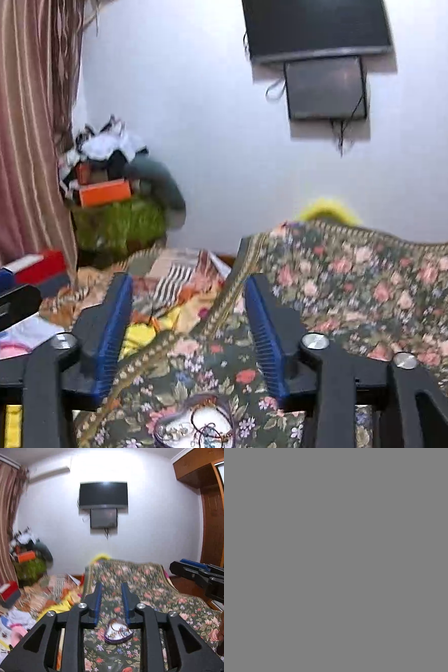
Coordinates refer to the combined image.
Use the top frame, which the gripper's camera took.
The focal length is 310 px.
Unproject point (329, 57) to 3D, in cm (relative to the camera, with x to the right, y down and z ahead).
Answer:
(52.8, -77.5, 128.4)

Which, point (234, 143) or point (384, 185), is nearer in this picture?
point (384, 185)

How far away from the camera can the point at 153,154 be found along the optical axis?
76.77 inches

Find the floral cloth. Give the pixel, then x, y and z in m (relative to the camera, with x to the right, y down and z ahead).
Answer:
[373,301], at (0.361, 0.187, 0.679)

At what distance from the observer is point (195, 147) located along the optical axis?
1.81m

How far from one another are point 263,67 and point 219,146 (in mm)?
514

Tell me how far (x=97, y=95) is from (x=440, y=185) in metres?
2.26

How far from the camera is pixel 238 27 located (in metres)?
1.47

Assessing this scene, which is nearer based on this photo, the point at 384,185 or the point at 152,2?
the point at 384,185

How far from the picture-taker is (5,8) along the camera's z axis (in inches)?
51.43

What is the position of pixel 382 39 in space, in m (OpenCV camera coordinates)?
(0.768, -0.830, 1.139)

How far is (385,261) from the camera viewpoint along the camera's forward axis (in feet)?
2.55

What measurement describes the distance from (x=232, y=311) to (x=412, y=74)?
4.443 feet

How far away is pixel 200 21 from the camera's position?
60.89 inches

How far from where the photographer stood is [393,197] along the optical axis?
1416 millimetres

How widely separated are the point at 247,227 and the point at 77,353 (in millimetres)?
1770

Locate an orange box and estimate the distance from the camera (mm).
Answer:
(103, 193), 1592 mm

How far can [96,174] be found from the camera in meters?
1.63

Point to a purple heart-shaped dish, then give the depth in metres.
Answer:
[196, 436], 0.319 metres

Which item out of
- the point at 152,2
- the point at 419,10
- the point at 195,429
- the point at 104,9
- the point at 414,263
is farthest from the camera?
the point at 104,9
